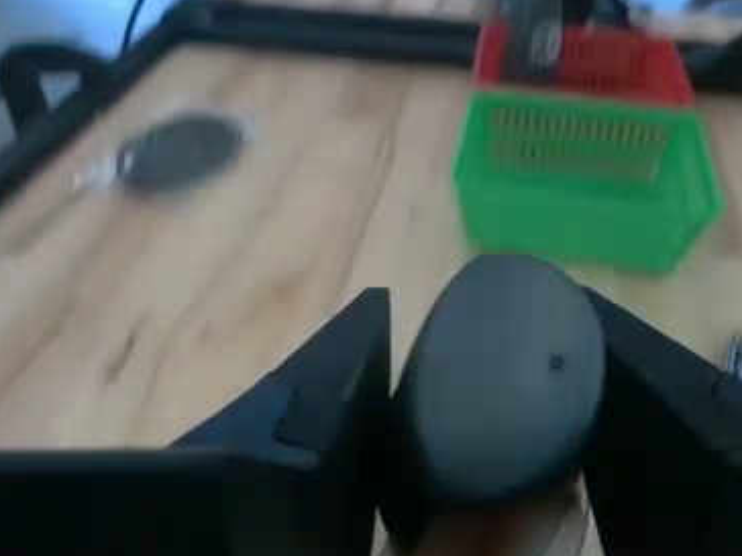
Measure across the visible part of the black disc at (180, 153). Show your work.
True size: about 9.6 cm
Edges: (122, 183), (237, 125)
Size in the image = sqrt((237 - 122)^2 + (183 - 125)^2) = 129 px
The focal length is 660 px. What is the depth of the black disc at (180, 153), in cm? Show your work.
Distance = focal length * true size / size in the image = 660 * 9.6 / 129 = 49.1 cm
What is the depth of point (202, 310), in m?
0.370
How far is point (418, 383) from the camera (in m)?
0.078
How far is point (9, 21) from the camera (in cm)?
264.2
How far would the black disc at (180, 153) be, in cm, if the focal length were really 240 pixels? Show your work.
Distance = focal length * true size / size in the image = 240 * 9.6 / 129 = 17.9 cm
